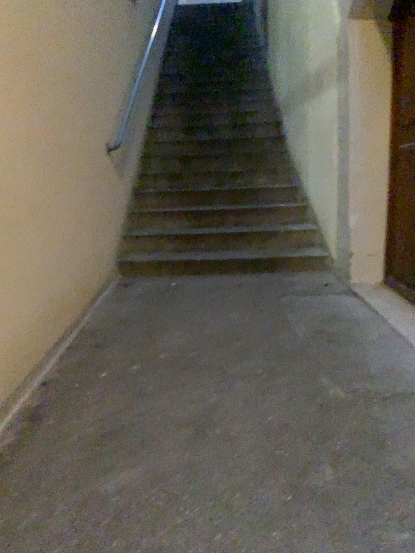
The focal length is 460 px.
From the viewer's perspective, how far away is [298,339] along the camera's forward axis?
233 centimetres

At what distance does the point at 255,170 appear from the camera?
16.0ft

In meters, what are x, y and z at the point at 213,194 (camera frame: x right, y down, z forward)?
(0.07, -0.75, 4.57)

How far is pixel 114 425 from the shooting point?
5.46 ft

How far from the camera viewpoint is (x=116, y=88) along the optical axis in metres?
3.79

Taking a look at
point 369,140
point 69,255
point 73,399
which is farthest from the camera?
point 369,140

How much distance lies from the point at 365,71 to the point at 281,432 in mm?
2353

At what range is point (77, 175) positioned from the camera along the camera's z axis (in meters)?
2.69

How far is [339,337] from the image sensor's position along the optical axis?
2314mm

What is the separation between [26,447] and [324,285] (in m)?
2.23

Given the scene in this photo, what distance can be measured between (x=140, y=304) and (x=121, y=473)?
166 cm

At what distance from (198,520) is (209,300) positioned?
1872mm

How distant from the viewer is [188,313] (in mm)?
2818

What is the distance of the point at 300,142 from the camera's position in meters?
4.50

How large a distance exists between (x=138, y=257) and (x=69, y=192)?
1342 millimetres

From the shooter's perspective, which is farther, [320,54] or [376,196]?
[320,54]

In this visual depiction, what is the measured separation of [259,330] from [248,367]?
45 centimetres

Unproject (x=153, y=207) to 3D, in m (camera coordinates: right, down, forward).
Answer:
(-0.50, -0.60, 4.40)

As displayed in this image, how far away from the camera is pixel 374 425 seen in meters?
1.58

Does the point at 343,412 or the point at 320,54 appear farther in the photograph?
the point at 320,54

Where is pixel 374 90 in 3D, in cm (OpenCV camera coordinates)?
(105, -113, 292)

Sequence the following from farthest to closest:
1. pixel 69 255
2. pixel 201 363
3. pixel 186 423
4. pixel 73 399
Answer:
pixel 69 255 > pixel 201 363 > pixel 73 399 > pixel 186 423

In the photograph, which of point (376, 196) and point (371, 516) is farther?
point (376, 196)
